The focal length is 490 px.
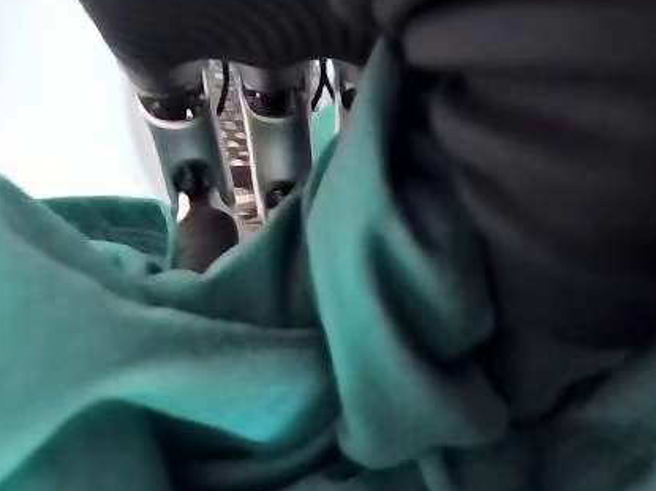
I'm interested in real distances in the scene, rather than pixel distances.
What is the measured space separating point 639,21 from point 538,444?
0.087 metres

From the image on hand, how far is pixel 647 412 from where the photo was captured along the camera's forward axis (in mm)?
88

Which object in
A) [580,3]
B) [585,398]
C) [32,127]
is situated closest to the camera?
[580,3]

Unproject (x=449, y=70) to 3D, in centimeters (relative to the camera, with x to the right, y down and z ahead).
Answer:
(2.0, -2.8, 8.1)

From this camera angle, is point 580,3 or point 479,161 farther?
point 479,161

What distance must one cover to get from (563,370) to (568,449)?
0.66 inches

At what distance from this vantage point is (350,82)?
4.98 inches

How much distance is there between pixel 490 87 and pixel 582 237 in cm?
3.0

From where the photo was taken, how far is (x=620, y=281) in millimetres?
87

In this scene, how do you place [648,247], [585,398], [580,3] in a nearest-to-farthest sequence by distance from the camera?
[580,3]
[648,247]
[585,398]

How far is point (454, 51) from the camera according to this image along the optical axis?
74mm

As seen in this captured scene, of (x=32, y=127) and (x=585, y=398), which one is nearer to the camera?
(x=585, y=398)

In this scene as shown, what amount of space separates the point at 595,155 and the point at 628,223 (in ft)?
0.044

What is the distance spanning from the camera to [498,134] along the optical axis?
0.080 meters

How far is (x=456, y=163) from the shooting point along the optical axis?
0.089 m

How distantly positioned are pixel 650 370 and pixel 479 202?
0.141 feet

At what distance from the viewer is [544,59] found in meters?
0.066

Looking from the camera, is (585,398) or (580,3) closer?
(580,3)

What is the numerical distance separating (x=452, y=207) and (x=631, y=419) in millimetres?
52

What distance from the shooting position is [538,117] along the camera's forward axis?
7.4 cm

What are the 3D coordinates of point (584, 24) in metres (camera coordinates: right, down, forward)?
(0.031, -0.027, 0.061)

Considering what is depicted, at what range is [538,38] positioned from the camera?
0.211ft

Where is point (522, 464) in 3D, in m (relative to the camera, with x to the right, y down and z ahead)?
(0.043, 0.049, 0.108)
